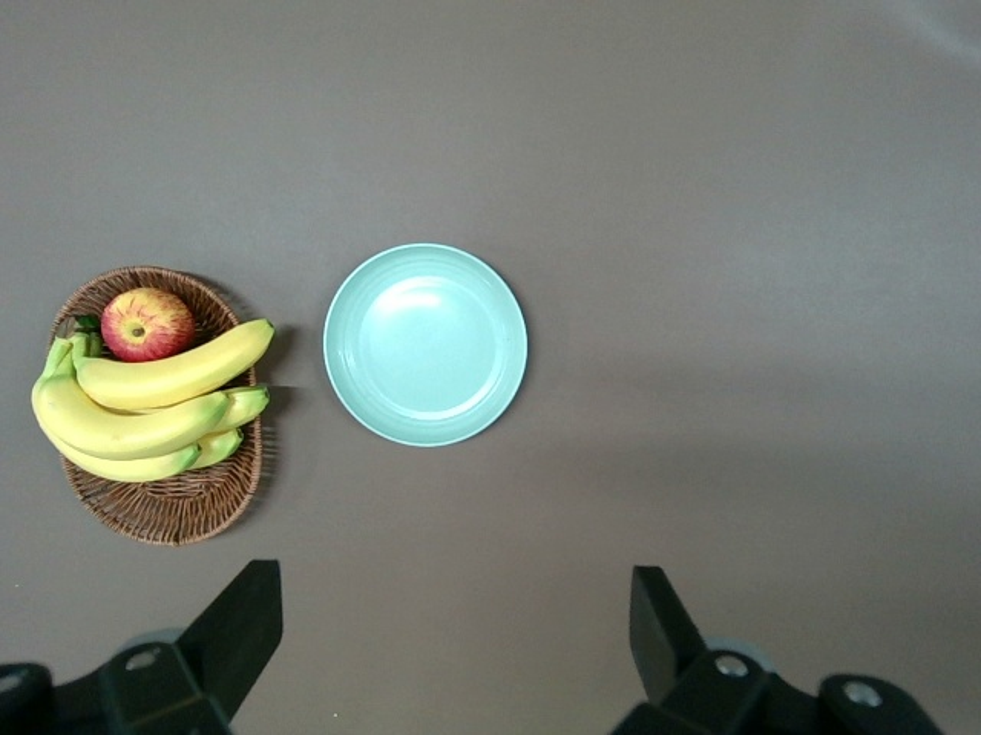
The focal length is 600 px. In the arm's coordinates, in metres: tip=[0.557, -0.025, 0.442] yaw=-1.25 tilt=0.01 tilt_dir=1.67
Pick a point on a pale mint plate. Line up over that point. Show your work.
Pale mint plate: at (423, 346)
Going straight down, the gripper lands at: (489, 399)
Offset right in the image ≈ -0.065 m
Offset up in the image ≈ 0.053 m
Image right, in the arm's axes = (cos(yaw), sin(yaw)) = (cos(-1.25), sin(-1.25)) = (0.315, -0.949)
Image up, in the arm's axes = (-sin(yaw), cos(yaw)) = (0.949, 0.315)
Move = offset right × image right + offset up × image up = -0.065 × (0.315, -0.949) + 0.053 × (0.949, 0.315) = (0.030, 0.078) m
Target = tip + move = (0.557, -0.025) + (0.030, 0.078) = (0.587, 0.053) m
Length of the move = √(0.030² + 0.078²) = 0.084 m
Lined up before moving (within 0.02 m)? 0.084 ≥ 0.02, so no
